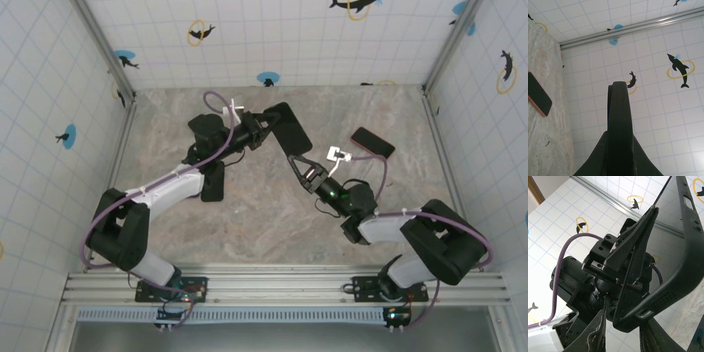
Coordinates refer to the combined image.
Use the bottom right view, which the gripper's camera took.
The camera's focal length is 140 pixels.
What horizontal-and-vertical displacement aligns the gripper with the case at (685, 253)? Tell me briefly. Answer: Roughly 2.0 cm right and 5.5 cm up.
